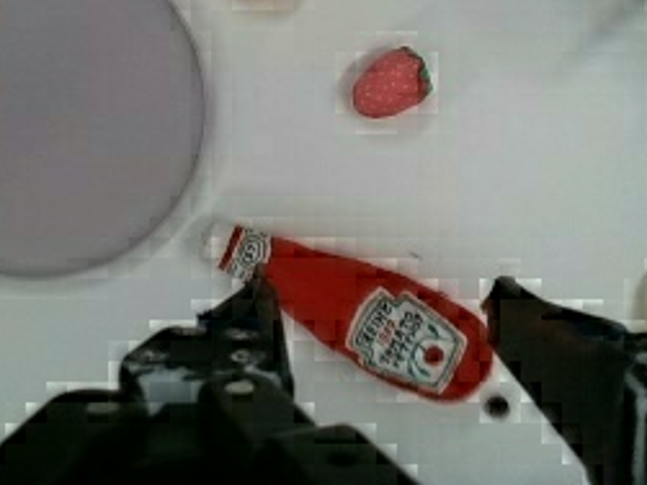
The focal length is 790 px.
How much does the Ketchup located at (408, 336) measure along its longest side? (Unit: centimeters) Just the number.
21.1
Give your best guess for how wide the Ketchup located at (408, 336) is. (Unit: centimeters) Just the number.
6.0
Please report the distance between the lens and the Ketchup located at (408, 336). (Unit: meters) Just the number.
0.540
